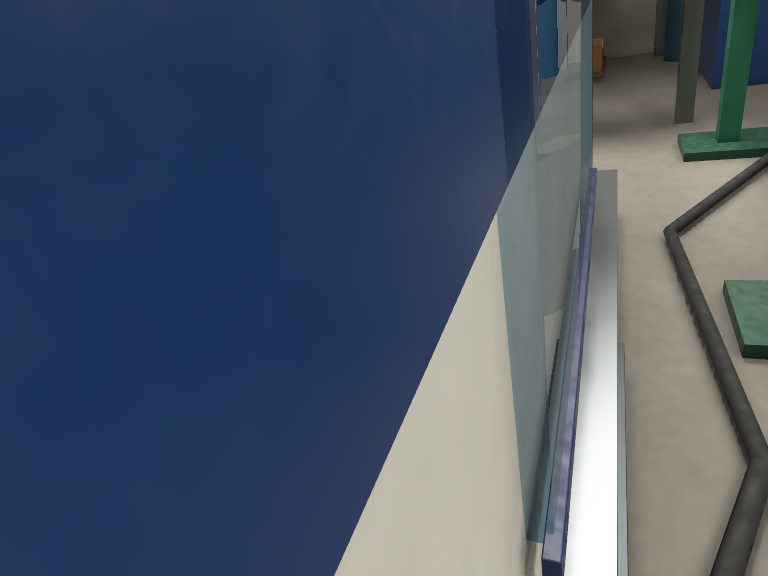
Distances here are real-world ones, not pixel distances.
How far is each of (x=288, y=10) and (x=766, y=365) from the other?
1.747 metres

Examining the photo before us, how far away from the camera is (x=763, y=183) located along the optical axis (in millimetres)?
2434

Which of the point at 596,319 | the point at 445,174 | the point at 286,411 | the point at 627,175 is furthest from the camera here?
the point at 627,175

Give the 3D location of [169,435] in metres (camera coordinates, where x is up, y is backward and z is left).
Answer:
(-0.025, -0.088, 0.036)

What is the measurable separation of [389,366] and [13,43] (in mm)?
134

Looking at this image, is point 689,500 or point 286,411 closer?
point 286,411

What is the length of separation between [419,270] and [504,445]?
0.286 metres

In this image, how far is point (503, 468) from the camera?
0.435m

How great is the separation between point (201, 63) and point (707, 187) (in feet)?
9.569

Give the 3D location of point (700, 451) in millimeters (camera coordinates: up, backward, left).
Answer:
(-392, -1262, -759)

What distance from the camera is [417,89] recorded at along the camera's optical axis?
7.68 inches

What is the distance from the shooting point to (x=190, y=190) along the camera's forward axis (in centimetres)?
9.1

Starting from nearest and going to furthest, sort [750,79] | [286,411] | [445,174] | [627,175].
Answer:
[286,411]
[445,174]
[627,175]
[750,79]

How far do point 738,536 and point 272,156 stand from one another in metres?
1.258

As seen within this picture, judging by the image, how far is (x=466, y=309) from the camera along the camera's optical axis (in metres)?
0.310

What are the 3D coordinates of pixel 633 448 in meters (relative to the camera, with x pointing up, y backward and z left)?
(-0.398, -1.306, -0.619)

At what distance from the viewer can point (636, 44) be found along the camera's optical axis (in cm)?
562.7

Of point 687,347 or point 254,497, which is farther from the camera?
point 687,347

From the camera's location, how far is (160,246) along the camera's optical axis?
85 mm

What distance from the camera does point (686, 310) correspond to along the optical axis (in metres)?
1.735

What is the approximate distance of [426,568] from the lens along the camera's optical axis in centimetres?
25.0

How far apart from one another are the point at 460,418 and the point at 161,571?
0.762 ft

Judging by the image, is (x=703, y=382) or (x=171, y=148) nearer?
(x=171, y=148)
